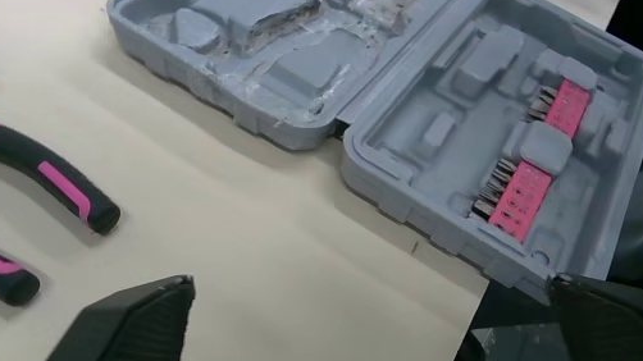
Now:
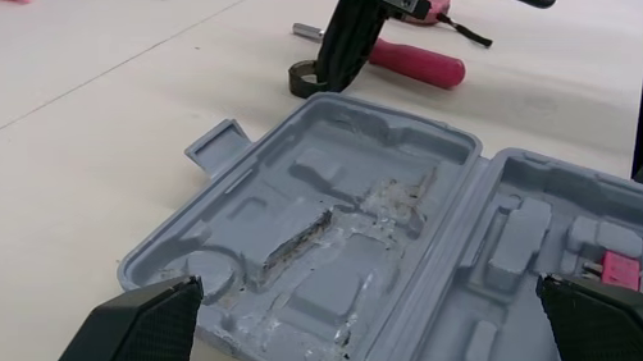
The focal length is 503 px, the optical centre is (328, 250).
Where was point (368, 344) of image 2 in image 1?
[340, 107]
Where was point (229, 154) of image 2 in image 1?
out of view
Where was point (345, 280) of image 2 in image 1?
[324, 62]
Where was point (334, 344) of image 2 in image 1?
[308, 112]
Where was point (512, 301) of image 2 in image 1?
[473, 107]
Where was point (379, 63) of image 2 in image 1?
out of view
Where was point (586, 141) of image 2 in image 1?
out of view
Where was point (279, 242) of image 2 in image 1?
[267, 16]
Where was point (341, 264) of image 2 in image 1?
[323, 48]
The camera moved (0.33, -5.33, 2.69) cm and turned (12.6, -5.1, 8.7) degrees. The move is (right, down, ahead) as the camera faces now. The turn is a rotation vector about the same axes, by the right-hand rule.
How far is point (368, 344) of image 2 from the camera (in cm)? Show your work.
Match in image 1: (340, 107)
Lens distortion: small
With the camera's turn undone = (340, 107) rotated by (-12.6, 5.1, -8.7) degrees = (371, 217)
Shift in y = 217 - 344 = -127 px
Pixels from centre = 217 - 250 = -33 px
Depth = (focal length * move down - pixels from centre * move ahead) / shift = (503 * (-5.33) - (-33) * 2.69) / (-127) = (-2680.99 - (-88.77)) / (-127) = -2592.22 / (-127) = 20.4 cm
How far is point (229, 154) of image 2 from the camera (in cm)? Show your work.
Match in image 1: out of view, so can't triangulate
Depth by eye: about 28.6 cm
